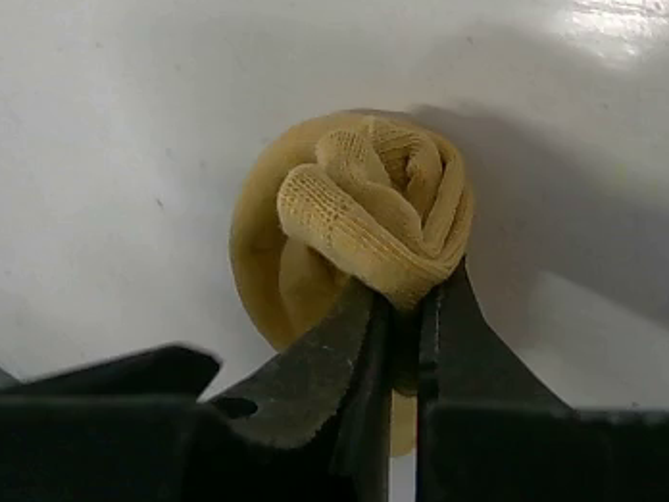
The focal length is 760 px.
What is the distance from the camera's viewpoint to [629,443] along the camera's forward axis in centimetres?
3.3

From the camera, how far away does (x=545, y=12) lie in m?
0.120

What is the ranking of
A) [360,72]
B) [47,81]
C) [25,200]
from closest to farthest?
[360,72], [47,81], [25,200]

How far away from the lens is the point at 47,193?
0.967 ft

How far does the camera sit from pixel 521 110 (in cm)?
13.3

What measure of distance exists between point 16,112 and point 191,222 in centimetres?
8.9

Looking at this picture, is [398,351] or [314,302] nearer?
[398,351]

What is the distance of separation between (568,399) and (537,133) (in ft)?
0.211

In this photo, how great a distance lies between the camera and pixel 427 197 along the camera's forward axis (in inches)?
5.45

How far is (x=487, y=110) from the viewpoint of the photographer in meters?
0.139

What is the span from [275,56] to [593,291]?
87 mm

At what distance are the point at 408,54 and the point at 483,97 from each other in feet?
0.058

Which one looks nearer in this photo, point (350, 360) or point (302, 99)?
point (350, 360)

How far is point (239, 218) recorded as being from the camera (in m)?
0.174

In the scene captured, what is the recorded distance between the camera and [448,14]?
133 millimetres

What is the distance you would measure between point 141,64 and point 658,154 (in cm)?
14.3

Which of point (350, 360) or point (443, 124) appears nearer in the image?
point (350, 360)

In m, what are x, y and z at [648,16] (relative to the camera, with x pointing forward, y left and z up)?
(0.108, -0.048, 0.036)

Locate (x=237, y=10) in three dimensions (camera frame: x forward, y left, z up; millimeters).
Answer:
(171, 22, 55)

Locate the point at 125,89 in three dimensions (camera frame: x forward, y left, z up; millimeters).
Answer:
(221, 59, 46)

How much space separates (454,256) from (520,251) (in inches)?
1.06

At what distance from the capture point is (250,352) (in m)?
0.254

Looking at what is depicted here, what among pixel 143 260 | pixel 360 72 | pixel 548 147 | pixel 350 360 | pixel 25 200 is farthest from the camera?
pixel 25 200
